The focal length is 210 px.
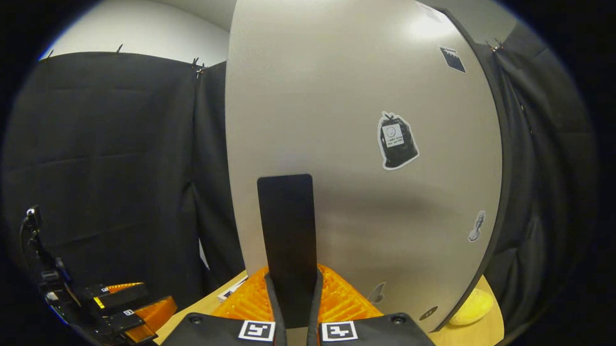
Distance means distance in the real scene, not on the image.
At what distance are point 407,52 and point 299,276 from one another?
0.689 feet

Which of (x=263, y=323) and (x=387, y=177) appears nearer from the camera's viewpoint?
(x=263, y=323)

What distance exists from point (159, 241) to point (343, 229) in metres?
0.871

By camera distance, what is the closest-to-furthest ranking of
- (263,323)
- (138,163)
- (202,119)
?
1. (263,323)
2. (138,163)
3. (202,119)

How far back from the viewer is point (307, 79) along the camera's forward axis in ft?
0.436

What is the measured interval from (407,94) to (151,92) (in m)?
0.995

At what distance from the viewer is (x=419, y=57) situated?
125 mm

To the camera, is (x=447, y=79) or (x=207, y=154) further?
(x=207, y=154)

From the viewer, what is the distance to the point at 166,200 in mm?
679

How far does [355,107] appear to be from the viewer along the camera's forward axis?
133 mm

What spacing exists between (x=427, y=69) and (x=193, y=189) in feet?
2.951

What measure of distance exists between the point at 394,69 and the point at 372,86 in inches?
1.17

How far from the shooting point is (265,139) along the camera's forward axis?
133 millimetres

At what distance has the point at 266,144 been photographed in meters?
0.134

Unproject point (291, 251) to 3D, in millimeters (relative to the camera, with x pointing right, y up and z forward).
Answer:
(-9, -52, 108)

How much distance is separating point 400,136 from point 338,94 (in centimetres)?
5.6

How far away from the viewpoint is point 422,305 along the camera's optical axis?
5.47 inches

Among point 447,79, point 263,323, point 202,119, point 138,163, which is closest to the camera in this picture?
point 263,323

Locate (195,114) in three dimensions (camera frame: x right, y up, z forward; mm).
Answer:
(-505, 307, 768)

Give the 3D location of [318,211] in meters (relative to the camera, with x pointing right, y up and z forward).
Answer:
(0.008, -0.030, 0.136)

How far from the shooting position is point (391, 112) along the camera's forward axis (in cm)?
13.1

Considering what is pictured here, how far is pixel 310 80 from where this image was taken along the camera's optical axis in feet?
0.436
